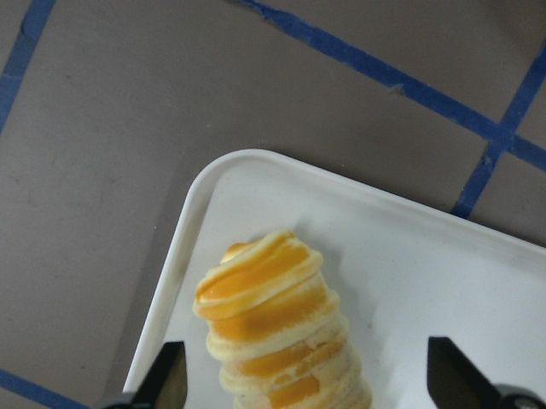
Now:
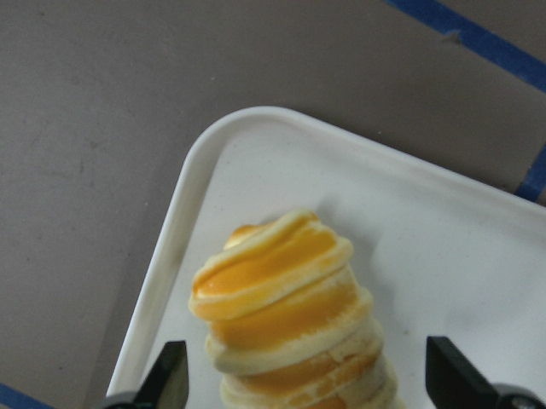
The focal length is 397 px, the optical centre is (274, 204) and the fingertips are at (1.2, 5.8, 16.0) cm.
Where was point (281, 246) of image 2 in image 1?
[266, 259]
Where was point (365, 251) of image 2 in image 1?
[334, 260]
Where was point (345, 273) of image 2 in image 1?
[316, 279]
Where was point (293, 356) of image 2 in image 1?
[276, 345]
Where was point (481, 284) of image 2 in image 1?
[428, 284]
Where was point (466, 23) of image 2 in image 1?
[407, 79]
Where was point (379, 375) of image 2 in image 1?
[345, 359]
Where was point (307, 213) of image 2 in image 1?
[286, 232]
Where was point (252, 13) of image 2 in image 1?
[238, 74]
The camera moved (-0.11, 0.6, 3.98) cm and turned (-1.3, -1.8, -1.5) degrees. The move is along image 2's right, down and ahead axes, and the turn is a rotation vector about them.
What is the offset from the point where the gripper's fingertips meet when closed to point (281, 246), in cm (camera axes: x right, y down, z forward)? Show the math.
Match in image 1: (266, 259)
Lens distortion: small
Without the rotation = (266, 259) rotated by (1.3, 1.8, 1.5) degrees = (277, 250)
Parallax in x = 277 − 281 = -4 px, too small to triangulate
Estimated depth ≈ 14.0 cm
Right of the camera = (x − centre x) × depth ÷ focal length = (281 − 274) × 14.0 ÷ 397 = 0.2 cm
Down from the camera = (y − centre y) × depth ÷ focal length = (246 − 204) × 14.0 ÷ 397 = 1.5 cm
Offset = (right, down, depth) − fingertips = (0.2, 1.5, 14.0) − (1.2, 5.8, 16.0) = (-1.0, -4.3, -2.0) cm
Between the fingers? no
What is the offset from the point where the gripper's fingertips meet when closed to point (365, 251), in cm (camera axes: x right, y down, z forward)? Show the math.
Match in image 1: (334, 260)
Lens distortion: small
Without the rotation = (334, 260) rotated by (1.3, 1.8, 1.5) degrees = (345, 253)
Parallax in x = 345 − 365 = -20 px
Pixels from centre = 345 − 274 = 71 px
Depth = (focal length × move right − pixels from centre × move ahead) ÷ parallax = (397 × (-0.11) − 71 × 3.98) ÷ (-20) = (-43.67 − 282.58) ÷ (-20) = -326.25 ÷ (-20) = 16.3 cm
Right of the camera = (x − centre x) × depth ÷ focal length = (365 − 274) × 16.3 ÷ 397 = 3.7 cm
Down from the camera = (y − centre y) × depth ÷ focal length = (251 − 204) × 16.3 ÷ 397 = 1.9 cm
Offset = (right, down, depth) − fingertips = (3.7, 1.9, 16.3) − (1.2, 5.8, 16.0) = (2.5, -3.9, 0.3) cm
Between the fingers? no
